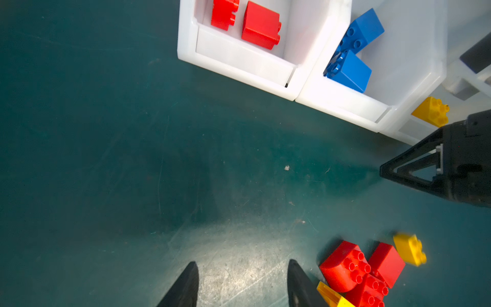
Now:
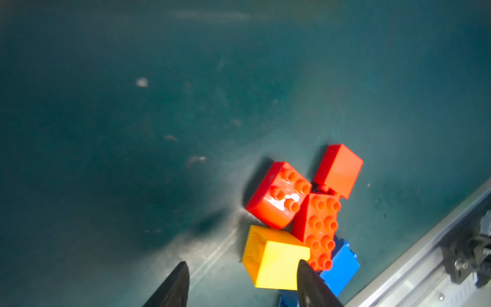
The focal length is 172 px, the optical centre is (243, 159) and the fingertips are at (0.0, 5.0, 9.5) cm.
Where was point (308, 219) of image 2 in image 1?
[363, 293]
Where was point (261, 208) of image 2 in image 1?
[335, 271]
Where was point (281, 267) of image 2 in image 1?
out of view
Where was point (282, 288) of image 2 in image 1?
out of view
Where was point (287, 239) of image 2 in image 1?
[349, 302]
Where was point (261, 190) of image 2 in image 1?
[337, 258]
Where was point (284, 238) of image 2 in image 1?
[347, 300]
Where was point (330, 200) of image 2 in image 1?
[381, 284]
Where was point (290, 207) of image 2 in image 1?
[355, 278]
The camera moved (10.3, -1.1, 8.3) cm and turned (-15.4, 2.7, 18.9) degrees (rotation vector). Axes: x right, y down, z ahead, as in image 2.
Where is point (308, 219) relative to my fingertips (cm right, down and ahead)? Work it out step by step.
Same point in image 1: (363, 293)
Lens distortion: small
With the camera's turn undone = (363, 293) rotated by (15.4, -2.7, -18.9) degrees = (362, 193)
Shift in x = 362 - 308 = 54 px
Pixels from centre = 362 - 243 = 119 px
Depth = (focal length · move right - pixels from centre · move ahead) / shift = (172 · 10.3 - 119 · 8.3) / 54 = (1771.6 - 987.7) / 54 = 783.9 / 54 = 14.5 cm
Right of the camera ≈ 5.5 cm
Down from the camera ≈ 4.8 cm
Offset = (right, down, depth) - fingertips = (5.5, 4.8, 14.5) - (0.0, 5.0, 9.5) = (5.5, -0.2, 5.0) cm
If I closed now, would that point be between the fingertips? no
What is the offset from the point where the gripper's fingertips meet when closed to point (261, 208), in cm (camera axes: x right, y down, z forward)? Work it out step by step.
Same point in image 1: (335, 271)
Lens distortion: small
With the camera's turn undone = (335, 271) rotated by (15.4, -2.7, -18.9) degrees = (337, 184)
Shift in x = 337 - 261 = 76 px
Pixels from centre = 337 - 243 = 94 px
Depth = (focal length · move right - pixels from centre · move ahead) / shift = (172 · 10.3 - 94 · 8.3) / 76 = (1771.6 - 780.2) / 76 = 991.4 / 76 = 13.0 cm
Right of the camera ≈ 1.4 cm
Down from the camera ≈ 3.5 cm
Offset = (right, down, depth) - fingertips = (1.4, 3.5, 13.0) - (0.0, 5.0, 9.5) = (1.4, -1.5, 3.5) cm
If I closed now, would that point be between the fingertips? no
